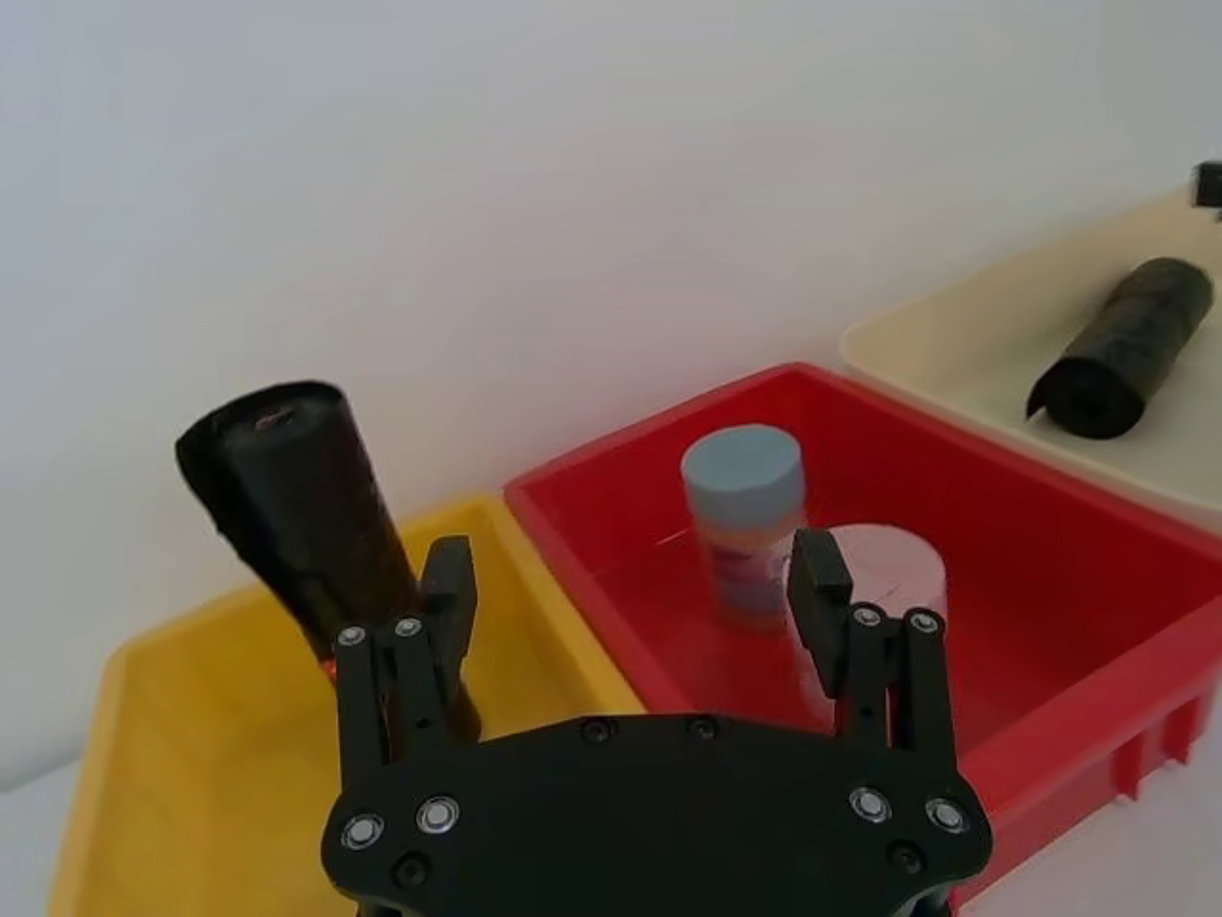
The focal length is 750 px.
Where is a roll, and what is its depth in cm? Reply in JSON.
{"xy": [306, 505], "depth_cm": 23.5}
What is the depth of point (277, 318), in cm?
32.2
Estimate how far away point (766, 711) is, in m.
0.296
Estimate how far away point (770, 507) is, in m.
0.297
